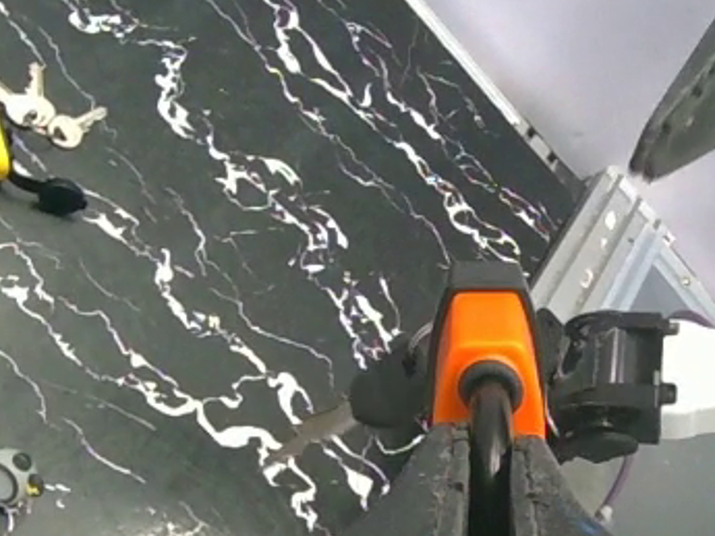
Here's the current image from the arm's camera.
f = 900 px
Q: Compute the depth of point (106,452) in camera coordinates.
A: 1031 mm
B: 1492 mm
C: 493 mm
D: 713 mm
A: C: 493 mm
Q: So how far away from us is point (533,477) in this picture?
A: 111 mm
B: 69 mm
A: A: 111 mm
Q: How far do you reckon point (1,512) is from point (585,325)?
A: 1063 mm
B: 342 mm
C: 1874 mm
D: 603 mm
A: B: 342 mm
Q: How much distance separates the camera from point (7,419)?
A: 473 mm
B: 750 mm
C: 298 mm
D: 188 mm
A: A: 473 mm
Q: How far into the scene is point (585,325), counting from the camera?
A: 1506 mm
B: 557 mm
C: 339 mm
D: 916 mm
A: B: 557 mm
